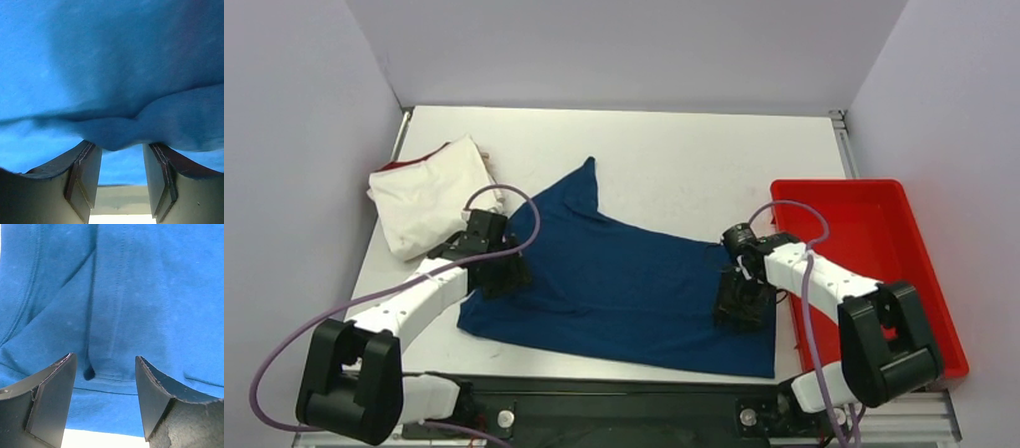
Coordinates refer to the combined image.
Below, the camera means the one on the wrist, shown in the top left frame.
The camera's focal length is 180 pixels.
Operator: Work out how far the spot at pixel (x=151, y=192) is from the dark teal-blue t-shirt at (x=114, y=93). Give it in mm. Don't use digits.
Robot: Sixty-five millimetres
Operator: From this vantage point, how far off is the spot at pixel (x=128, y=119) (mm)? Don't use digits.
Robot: One hundred twenty-three millimetres
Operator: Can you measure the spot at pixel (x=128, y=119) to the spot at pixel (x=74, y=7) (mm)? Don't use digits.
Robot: Seventy-two millimetres
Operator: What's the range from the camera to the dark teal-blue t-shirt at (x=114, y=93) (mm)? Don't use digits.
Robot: One hundred twelve millimetres
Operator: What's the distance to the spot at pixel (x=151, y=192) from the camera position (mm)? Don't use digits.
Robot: One hundred twelve millimetres
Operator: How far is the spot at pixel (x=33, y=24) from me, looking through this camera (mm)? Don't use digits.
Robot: Eighty-seven millimetres
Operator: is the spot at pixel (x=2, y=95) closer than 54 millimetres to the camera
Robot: No
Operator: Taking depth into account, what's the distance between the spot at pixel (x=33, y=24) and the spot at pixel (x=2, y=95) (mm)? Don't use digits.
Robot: Sixty-one millimetres
